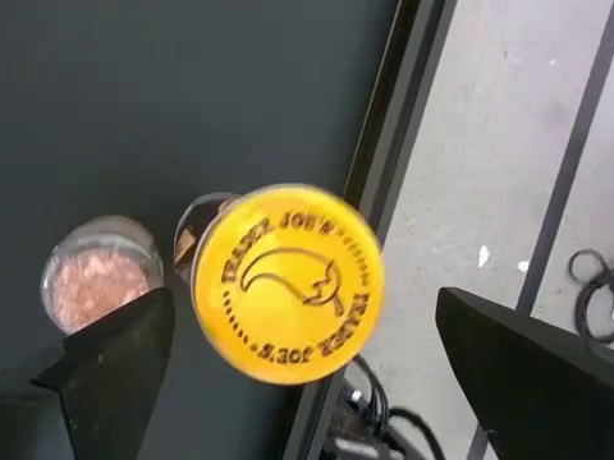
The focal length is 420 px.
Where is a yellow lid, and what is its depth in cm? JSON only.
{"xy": [289, 268], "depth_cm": 10.2}
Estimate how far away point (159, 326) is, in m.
0.103
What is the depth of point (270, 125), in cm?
20.0
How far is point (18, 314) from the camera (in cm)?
18.2
